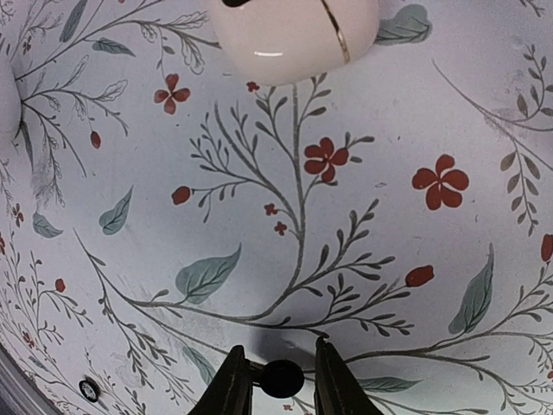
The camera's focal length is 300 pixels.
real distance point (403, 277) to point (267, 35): 78 mm.
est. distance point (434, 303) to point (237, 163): 78 mm.
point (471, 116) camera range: 72 mm.
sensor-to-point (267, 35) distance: 63 mm.
